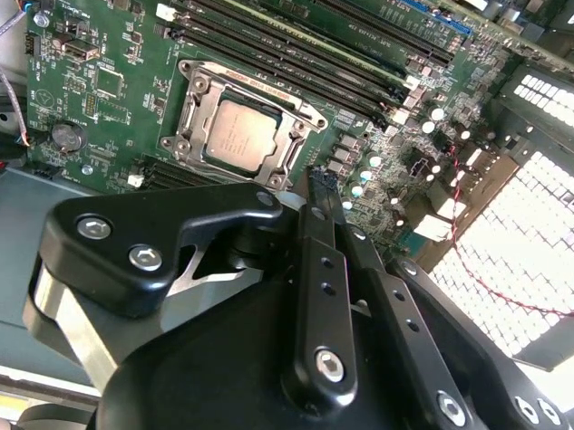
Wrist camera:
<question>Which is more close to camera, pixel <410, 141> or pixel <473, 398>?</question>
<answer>pixel <473, 398></answer>
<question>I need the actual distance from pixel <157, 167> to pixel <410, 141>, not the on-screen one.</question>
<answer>18.2 centimetres</answer>
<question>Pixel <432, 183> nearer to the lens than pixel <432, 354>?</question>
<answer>nope</answer>
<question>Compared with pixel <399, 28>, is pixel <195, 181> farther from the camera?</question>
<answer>yep</answer>
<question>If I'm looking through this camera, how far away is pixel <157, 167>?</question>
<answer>26.3 centimetres</answer>
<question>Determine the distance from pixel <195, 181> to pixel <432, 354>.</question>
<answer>22.4 centimetres</answer>
